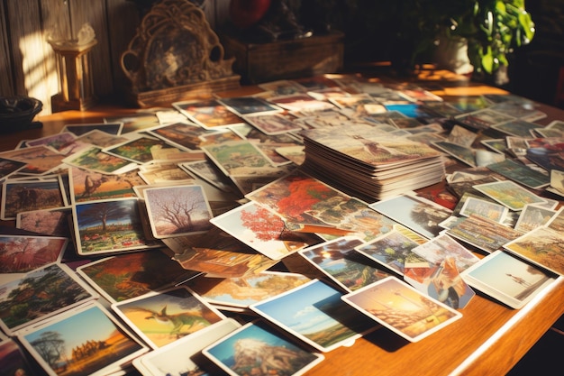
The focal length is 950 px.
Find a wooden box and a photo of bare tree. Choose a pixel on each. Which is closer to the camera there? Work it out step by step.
Wooden box: at (286, 58), depth ≈ 153.1 cm
Photo of bare tree: at (177, 210), depth ≈ 107.5 cm
Compare the depths: 107.5 < 153.1
Closer to the camera: photo of bare tree
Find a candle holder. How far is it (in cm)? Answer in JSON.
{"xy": [73, 76], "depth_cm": 134.2}
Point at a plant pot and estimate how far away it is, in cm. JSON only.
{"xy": [453, 55], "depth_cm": 166.6}
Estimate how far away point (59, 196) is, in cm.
110.6
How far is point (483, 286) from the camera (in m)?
0.984
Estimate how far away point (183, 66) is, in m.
1.431
